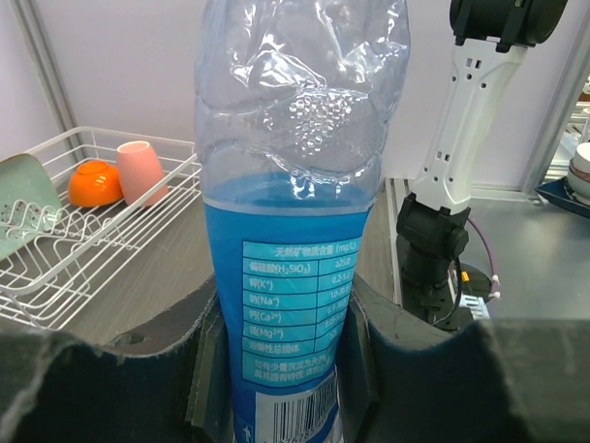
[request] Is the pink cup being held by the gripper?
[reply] No, the pink cup is in the white rack.
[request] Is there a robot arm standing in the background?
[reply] Yes, on the right.
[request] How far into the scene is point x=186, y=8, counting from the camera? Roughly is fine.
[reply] approximately 69 centimeters
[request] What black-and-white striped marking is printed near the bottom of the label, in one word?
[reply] Barcode
